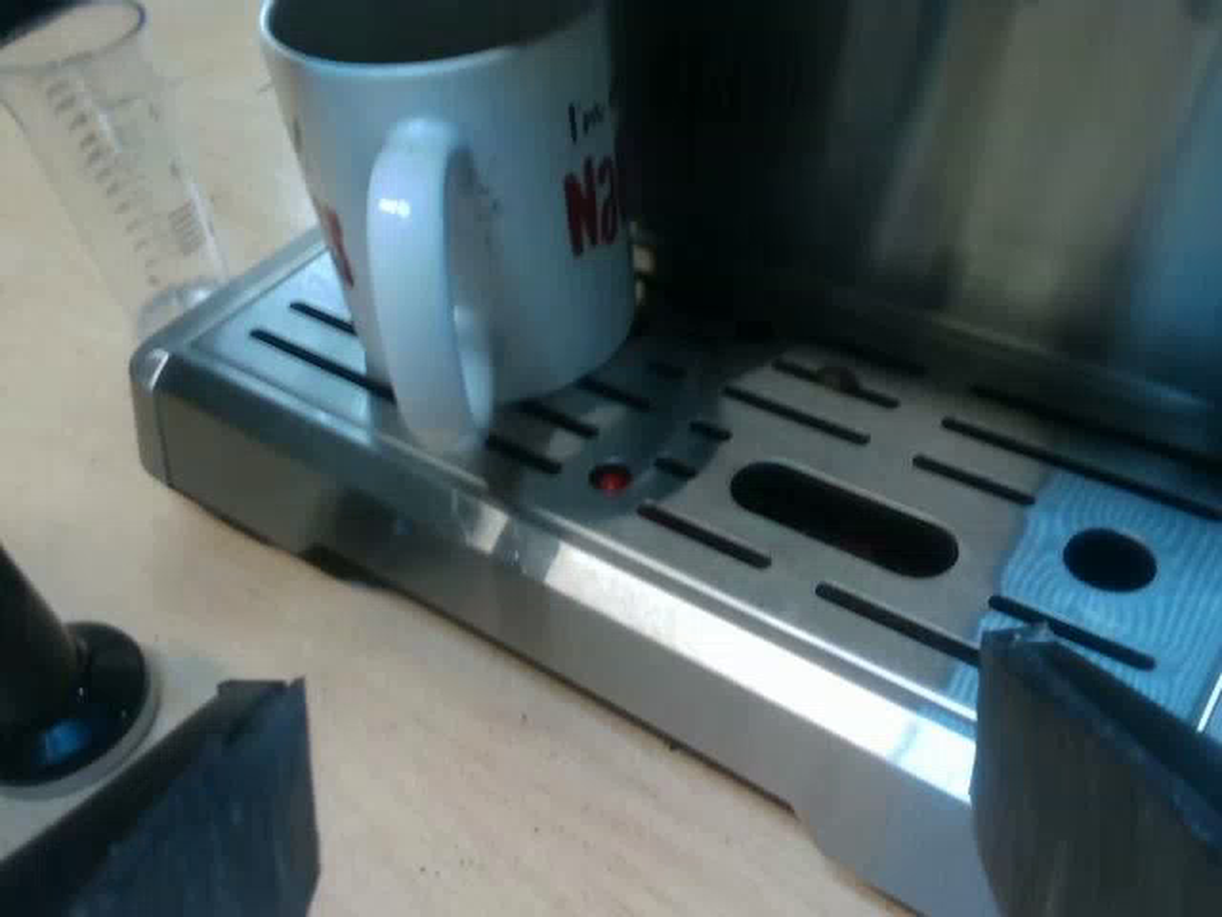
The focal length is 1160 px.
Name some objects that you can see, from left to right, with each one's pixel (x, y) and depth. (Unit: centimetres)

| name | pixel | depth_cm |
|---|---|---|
| black coffee tamper | [77, 700] | 30.9 |
| clear plastic measuring cup | [81, 85] | 36.5 |
| white mug | [459, 161] | 25.5 |
| silver espresso machine | [923, 358] | 31.8 |

